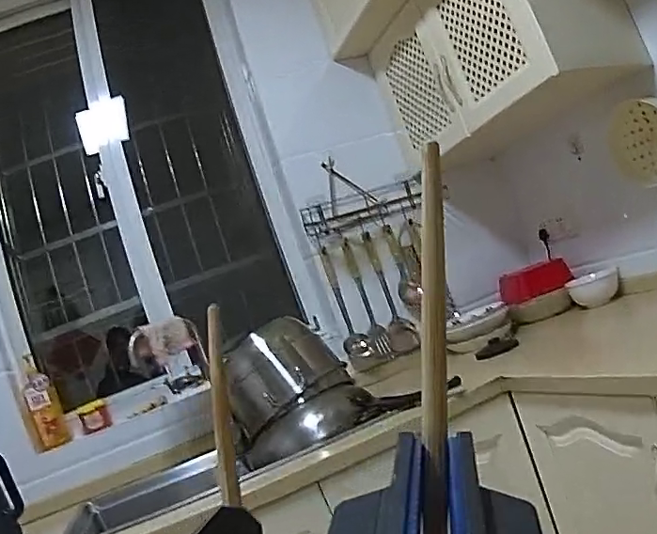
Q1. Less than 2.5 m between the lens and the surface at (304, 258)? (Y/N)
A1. Y

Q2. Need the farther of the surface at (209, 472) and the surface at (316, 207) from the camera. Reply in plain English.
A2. I think the surface at (316, 207).

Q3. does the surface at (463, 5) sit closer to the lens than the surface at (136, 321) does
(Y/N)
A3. Y

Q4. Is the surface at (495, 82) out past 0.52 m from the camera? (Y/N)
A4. Y

